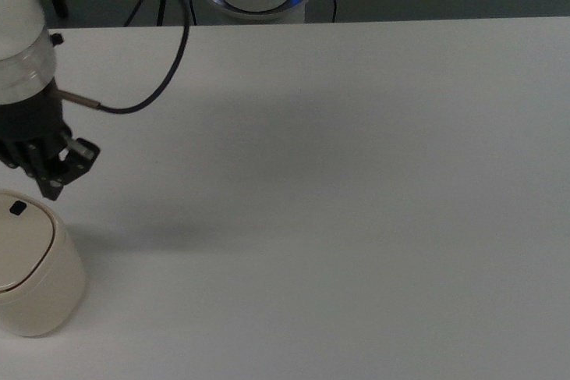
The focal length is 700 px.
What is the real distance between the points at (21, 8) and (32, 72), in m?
0.05
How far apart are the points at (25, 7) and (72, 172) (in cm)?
18.5
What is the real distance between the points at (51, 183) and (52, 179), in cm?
1.2
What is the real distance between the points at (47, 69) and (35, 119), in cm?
5.1
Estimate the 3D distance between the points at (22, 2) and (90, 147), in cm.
17.4
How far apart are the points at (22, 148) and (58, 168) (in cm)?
4.0
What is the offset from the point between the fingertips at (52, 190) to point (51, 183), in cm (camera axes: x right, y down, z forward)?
0.8, -0.4, -2.6
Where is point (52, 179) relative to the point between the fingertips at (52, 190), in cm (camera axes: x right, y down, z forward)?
1.4, -0.7, -3.7
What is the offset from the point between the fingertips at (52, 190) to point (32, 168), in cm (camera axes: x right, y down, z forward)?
-0.1, -1.6, -5.2
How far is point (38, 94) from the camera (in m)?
0.58
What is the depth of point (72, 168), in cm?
66.3
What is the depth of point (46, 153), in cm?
65.7
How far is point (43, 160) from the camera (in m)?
0.66
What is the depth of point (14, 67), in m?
0.53
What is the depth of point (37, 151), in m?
0.64
